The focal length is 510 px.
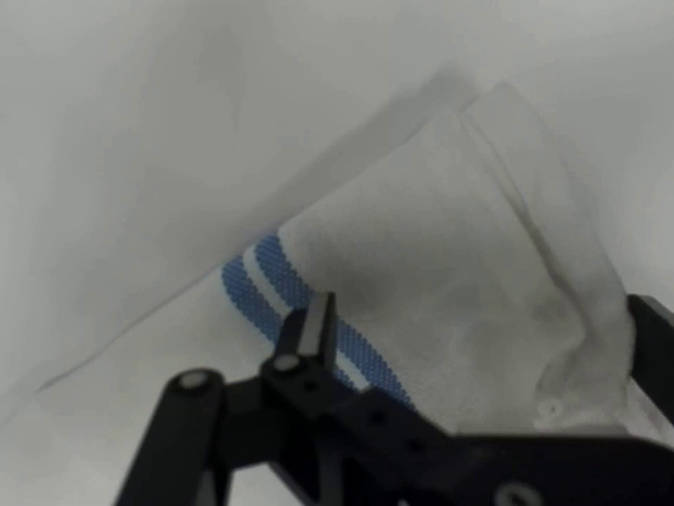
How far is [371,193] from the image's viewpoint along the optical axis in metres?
0.159

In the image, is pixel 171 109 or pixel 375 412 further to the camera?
pixel 171 109

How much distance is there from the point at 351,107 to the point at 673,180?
0.355 ft

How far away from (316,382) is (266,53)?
0.113 metres

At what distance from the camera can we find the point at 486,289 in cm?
16.0

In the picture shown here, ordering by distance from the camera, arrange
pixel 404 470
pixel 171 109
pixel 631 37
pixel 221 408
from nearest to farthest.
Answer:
1. pixel 404 470
2. pixel 221 408
3. pixel 631 37
4. pixel 171 109

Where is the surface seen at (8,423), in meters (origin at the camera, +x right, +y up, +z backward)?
(-0.122, -0.063, -0.202)

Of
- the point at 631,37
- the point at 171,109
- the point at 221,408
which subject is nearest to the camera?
the point at 221,408

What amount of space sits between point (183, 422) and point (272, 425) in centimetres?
2.2

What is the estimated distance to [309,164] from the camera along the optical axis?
17.8 cm

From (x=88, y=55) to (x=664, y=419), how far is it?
0.734ft

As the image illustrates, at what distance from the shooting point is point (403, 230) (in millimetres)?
160

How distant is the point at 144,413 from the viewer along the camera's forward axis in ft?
0.614

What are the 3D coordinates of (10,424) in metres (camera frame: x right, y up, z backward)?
(-0.121, -0.064, -0.202)

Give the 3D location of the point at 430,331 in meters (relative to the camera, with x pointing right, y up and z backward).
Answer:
(0.030, -0.025, -0.164)

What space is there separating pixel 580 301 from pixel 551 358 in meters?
0.020

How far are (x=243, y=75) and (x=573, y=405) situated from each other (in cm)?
15.1

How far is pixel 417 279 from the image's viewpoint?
16.3cm

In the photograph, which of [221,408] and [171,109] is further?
[171,109]

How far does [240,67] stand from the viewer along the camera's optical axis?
174 millimetres

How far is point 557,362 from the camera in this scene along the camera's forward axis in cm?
15.7

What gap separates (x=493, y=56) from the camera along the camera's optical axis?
0.526ft

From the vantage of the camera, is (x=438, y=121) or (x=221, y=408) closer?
(x=221, y=408)
